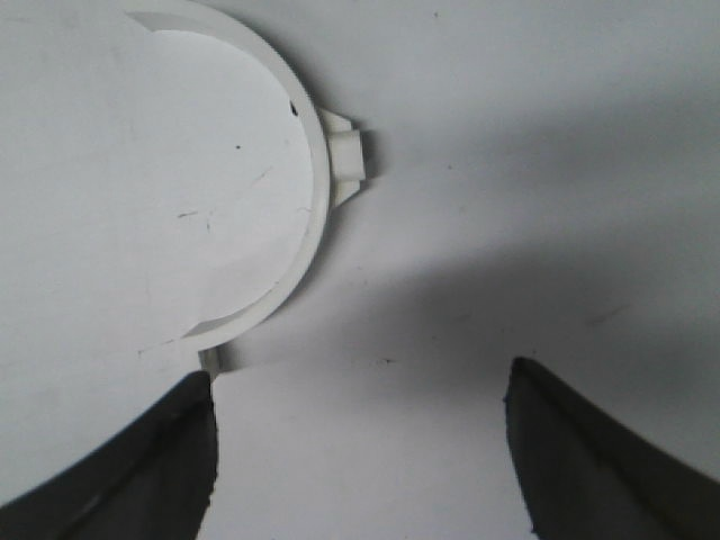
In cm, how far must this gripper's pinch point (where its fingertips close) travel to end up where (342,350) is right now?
10.1

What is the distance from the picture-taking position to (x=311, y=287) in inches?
8.46

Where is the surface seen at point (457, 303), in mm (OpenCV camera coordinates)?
(39, 18, 213)

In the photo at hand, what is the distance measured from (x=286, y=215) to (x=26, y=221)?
0.10 m

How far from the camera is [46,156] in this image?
0.699ft

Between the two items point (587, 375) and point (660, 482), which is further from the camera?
point (587, 375)

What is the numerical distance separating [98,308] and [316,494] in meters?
0.11

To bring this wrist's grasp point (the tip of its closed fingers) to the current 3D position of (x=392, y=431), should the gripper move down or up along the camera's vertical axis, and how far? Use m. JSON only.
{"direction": "down", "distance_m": 0.037}

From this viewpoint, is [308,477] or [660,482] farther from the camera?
[308,477]

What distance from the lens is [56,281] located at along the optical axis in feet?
0.71

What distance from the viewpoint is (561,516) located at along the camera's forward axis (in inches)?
3.56

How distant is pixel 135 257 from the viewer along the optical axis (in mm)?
216

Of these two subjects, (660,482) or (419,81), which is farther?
(419,81)

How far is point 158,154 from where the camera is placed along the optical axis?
0.21m

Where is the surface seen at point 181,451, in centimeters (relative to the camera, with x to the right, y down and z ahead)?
(-2.9, 3.2, 9.2)

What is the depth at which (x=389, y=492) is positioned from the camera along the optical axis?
0.727 ft

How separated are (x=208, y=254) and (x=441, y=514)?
0.14m

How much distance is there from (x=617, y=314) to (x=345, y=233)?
108mm

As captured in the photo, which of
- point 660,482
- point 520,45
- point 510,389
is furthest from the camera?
point 520,45

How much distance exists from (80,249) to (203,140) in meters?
0.06

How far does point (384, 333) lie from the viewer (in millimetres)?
216

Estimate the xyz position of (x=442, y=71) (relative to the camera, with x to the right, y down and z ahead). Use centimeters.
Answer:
(3.2, -6.9, 20.5)

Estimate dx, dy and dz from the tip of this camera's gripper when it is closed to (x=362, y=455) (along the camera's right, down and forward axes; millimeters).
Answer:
(0, 47, 104)

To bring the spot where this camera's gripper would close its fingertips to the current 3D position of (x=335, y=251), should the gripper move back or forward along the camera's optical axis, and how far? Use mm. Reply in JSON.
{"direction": "forward", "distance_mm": 97}

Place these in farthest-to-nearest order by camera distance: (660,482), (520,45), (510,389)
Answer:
1. (520,45)
2. (510,389)
3. (660,482)

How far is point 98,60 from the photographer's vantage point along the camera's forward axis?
8.24 inches

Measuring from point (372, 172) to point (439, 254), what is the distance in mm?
40
